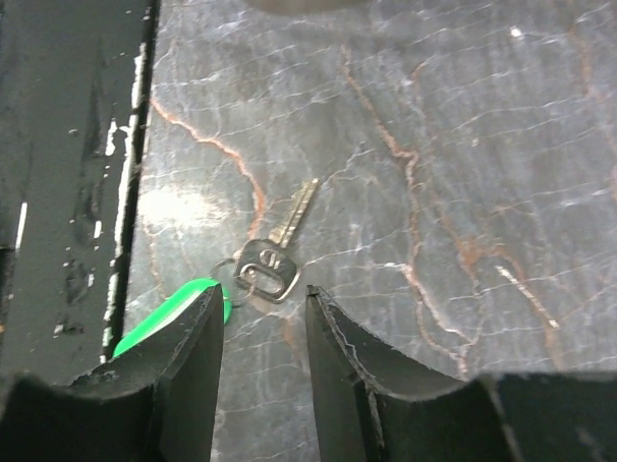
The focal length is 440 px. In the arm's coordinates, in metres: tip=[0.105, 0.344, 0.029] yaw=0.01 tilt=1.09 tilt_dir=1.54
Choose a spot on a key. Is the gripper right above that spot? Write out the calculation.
Key: at (271, 260)
Where the gripper would land: (260, 299)
Error right in the image: about 0.003 m
Error up in the image: about 0.016 m
Image right, in the arm's axes = (cos(yaw), sin(yaw)) = (cos(0.01), sin(0.01)) = (1.000, 0.010)
Image up, in the arm's axes = (-sin(yaw), cos(yaw)) = (-0.010, 1.000)
Move = error right * image right + error up * image up = 0.003 * (1.000, 0.010) + 0.016 * (-0.010, 1.000) = (0.003, 0.016) m
Target = tip + move = (0.105, 0.344) + (0.003, 0.016) = (0.108, 0.360) m
Length of the move = sqrt(0.003^2 + 0.016^2) = 0.016 m
Lined up (within 0.02 m)? 0.016 < 0.02, so yes
